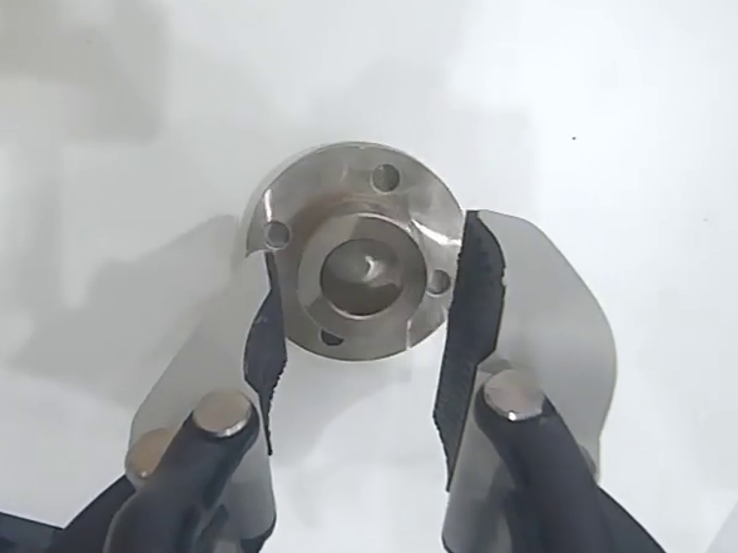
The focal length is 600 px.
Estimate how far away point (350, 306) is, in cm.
14.4
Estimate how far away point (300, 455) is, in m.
0.179
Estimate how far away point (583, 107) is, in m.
0.151
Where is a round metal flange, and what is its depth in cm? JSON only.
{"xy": [355, 216], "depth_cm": 13.7}
